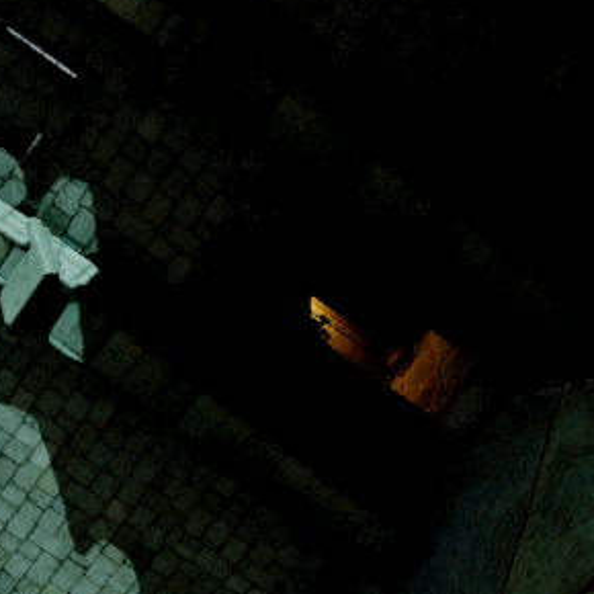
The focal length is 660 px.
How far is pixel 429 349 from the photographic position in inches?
430

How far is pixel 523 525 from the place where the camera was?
6610 mm

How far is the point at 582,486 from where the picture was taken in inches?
242

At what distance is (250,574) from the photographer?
922cm

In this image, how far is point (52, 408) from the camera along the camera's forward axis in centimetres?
881

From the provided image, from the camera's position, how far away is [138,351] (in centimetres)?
755

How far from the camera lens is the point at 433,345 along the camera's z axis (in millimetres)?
10783

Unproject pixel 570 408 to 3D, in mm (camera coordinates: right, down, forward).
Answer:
(2841, 1090, 6863)

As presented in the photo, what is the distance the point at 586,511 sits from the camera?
5938mm

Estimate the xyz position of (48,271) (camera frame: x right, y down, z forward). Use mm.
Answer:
(-2606, -350, 7229)

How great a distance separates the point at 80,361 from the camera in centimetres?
768

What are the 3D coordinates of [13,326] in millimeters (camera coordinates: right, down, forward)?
(-3020, 227, 7489)
